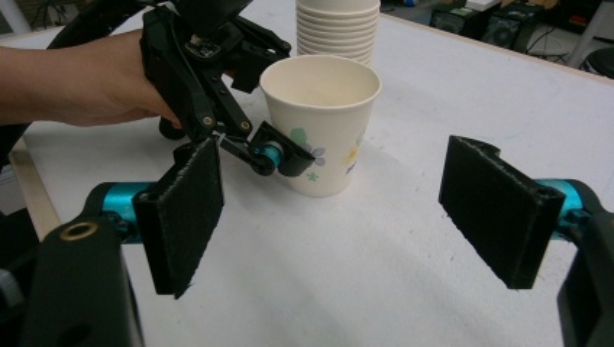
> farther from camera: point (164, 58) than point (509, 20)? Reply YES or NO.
NO
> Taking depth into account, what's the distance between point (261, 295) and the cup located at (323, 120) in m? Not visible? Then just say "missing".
0.105 m
